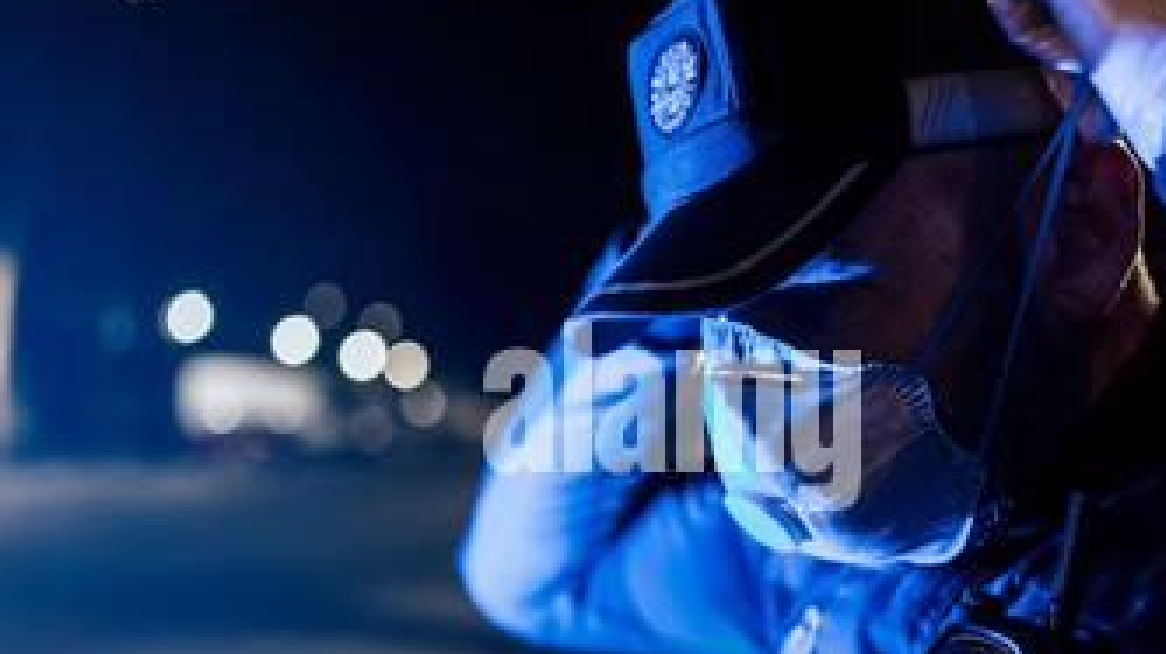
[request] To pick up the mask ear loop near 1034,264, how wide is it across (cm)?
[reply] ~0.5 cm.
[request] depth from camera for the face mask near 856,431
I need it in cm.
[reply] ~75.4 cm.
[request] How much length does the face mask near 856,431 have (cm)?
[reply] ~20.8 cm.
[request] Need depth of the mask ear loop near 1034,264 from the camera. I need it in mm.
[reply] ~727 mm.
